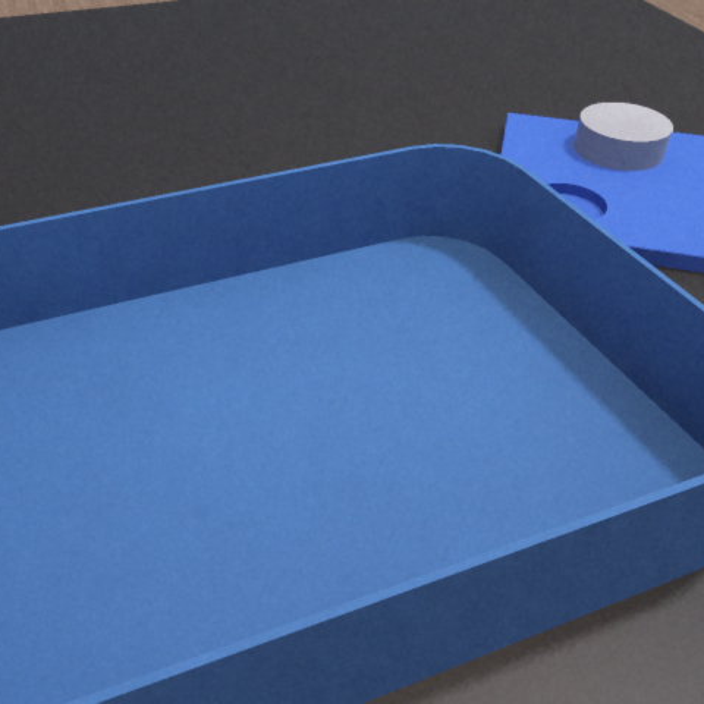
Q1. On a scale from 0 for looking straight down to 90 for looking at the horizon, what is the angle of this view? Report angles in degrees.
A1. 50

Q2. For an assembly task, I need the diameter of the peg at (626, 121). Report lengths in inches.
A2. 2

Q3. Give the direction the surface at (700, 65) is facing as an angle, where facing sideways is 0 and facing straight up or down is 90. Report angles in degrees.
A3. 90

